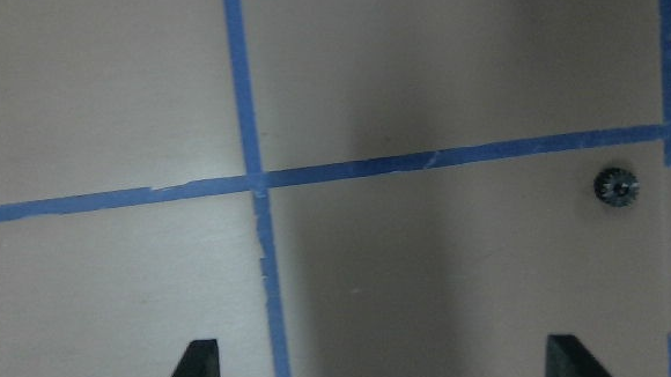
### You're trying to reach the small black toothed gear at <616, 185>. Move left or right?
right

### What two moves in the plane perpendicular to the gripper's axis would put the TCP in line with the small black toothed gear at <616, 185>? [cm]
right: 14.9, up: 2.3

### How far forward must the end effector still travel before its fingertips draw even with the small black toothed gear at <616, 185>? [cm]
15.8

